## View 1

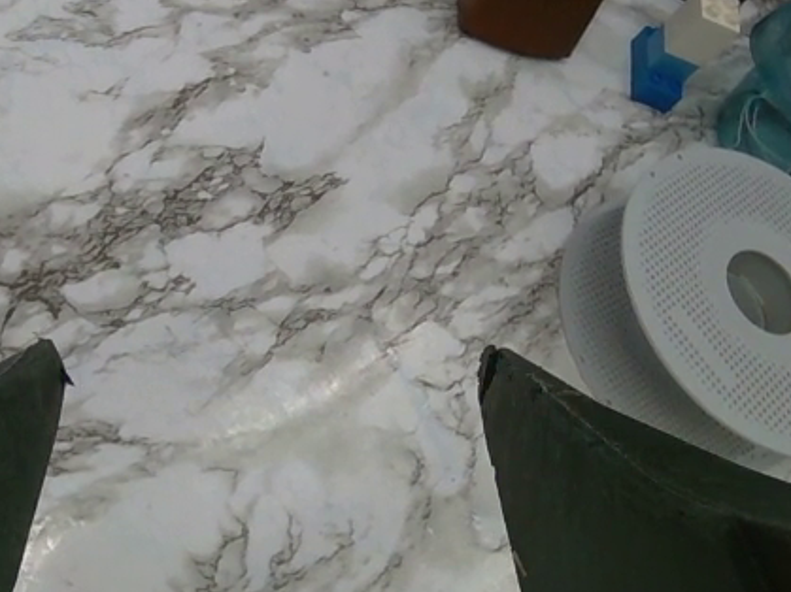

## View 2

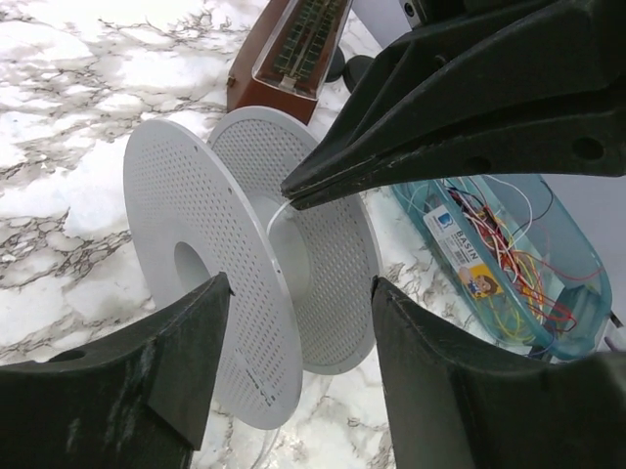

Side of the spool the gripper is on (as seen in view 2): right
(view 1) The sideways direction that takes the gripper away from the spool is left.
